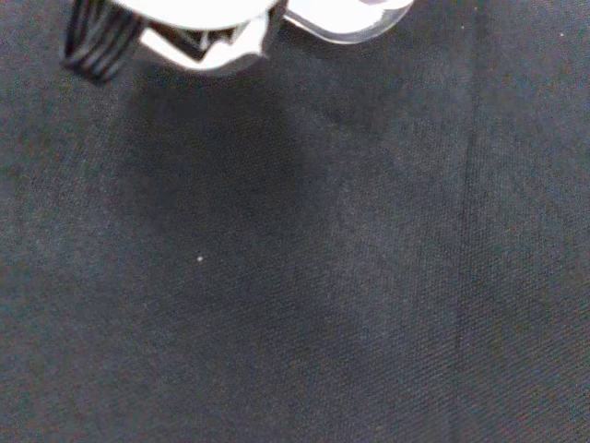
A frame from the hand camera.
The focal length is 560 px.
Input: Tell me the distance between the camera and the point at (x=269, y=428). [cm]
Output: Approximately 10.2 centimetres.
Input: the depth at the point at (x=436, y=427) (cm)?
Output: Approximately 10.8 centimetres.
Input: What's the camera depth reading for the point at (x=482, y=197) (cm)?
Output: Approximately 13.3 centimetres.
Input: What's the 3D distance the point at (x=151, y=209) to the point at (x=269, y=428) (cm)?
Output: Approximately 4.8 centimetres.
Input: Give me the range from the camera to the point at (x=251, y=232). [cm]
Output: Approximately 11.7 centimetres.
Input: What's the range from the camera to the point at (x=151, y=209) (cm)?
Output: Approximately 11.4 centimetres.
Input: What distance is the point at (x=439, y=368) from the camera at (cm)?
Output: Approximately 11.3 centimetres.
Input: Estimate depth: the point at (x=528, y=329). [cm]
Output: Approximately 12.1 centimetres.
